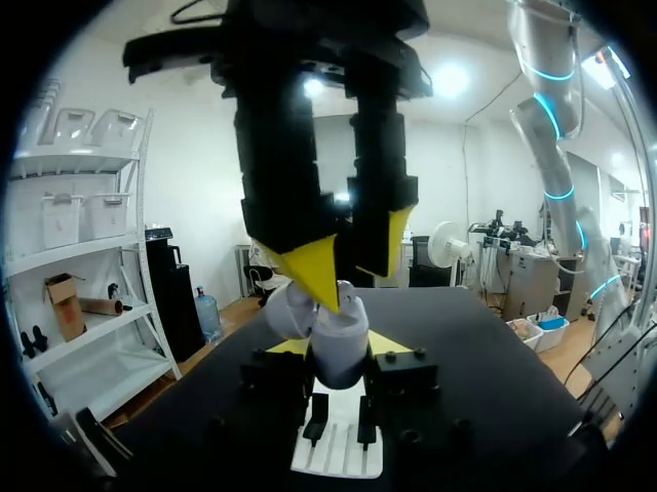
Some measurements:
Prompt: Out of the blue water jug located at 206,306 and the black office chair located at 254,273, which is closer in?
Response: the blue water jug

